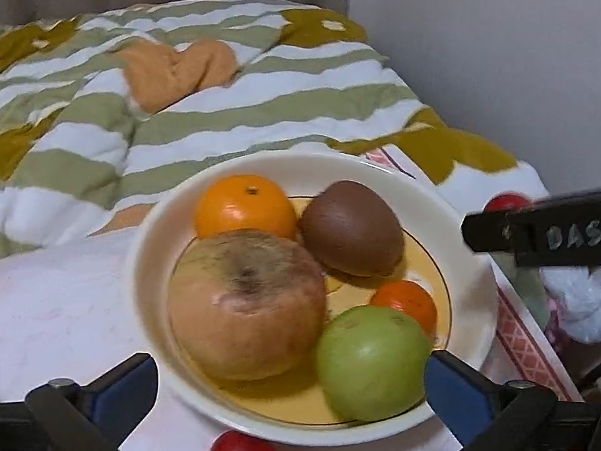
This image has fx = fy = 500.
If the green fruit @ (375, 352) is handed over to where the brownish apple sits, which way does it travel in the image, right or left?
left

Suppose the green fruit @ (375, 352) is to be moved into the brownish apple's column of the photo. Is the needed shift toward the left?
yes

